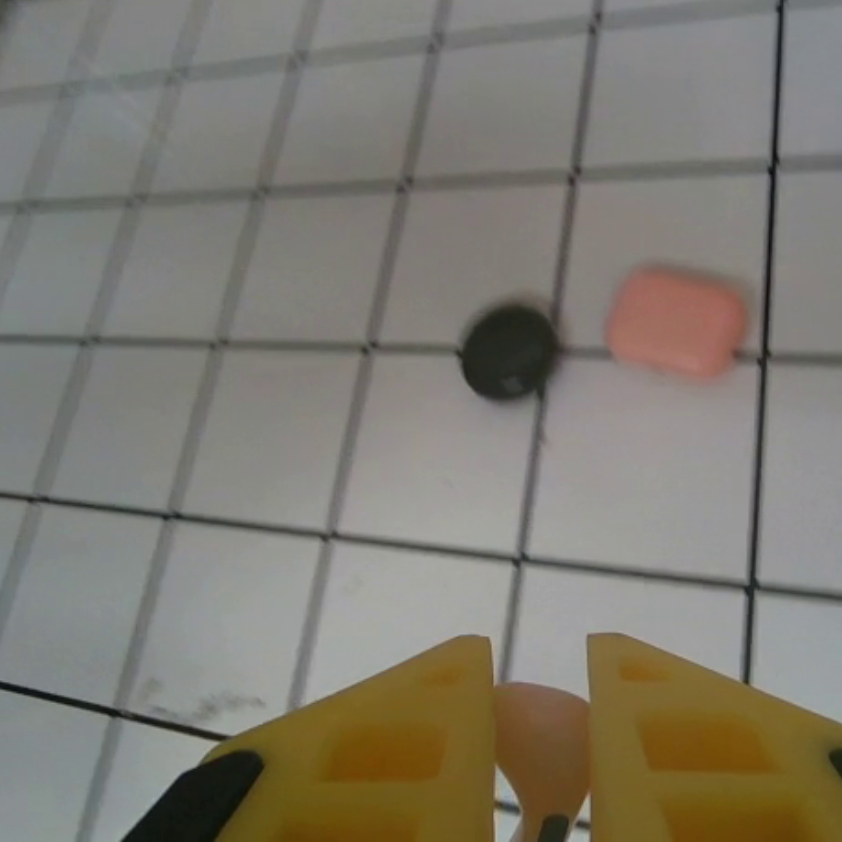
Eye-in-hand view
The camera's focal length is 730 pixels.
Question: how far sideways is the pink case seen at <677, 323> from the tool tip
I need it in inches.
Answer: right 2.5

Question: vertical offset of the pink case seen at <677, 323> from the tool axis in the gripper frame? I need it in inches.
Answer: down 1.4

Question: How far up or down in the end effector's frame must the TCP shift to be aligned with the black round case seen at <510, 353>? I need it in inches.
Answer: down 2.2

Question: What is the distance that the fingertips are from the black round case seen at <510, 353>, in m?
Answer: 0.252

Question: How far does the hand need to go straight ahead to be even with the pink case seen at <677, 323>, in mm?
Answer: 232

